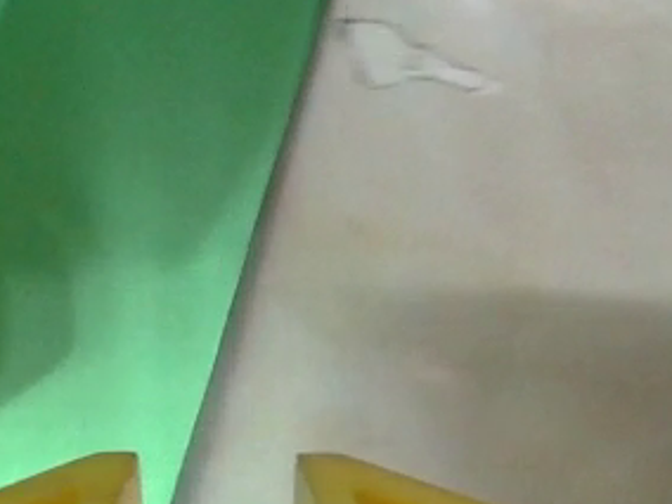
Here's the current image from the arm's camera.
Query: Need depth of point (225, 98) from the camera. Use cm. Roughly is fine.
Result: 10 cm
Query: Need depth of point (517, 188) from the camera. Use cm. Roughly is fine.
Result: 9 cm
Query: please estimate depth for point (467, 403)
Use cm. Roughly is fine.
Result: 10 cm
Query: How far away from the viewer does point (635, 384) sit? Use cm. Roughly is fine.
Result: 9 cm
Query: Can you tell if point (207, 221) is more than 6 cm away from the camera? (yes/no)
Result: yes
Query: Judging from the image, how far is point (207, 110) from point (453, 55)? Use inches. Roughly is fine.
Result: 1 in
